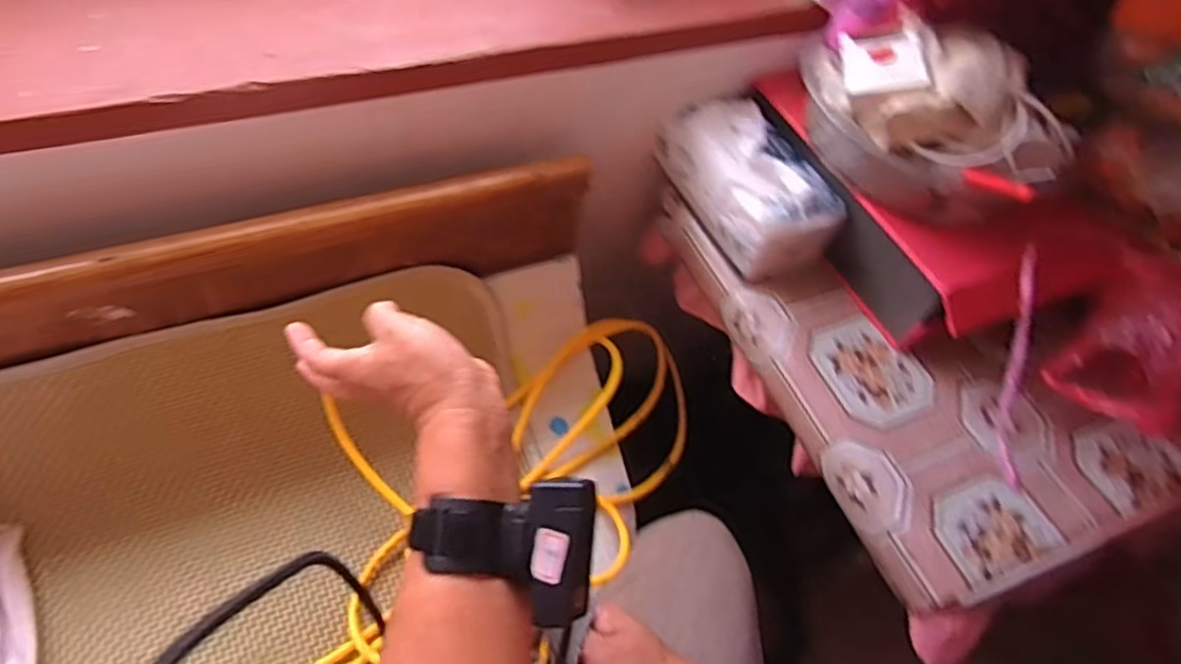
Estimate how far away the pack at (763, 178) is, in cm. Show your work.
Opposite edges: (684, 110), (813, 263)
Real size: about 18.9 cm
Apparent size = sqrt((813 - 684)^2 + (263 - 110)^2) = 200 px
Focal length: about 690 px
Distance = focal length * real size / apparent size = 690 * 18.9 / 200 = 65.2 cm
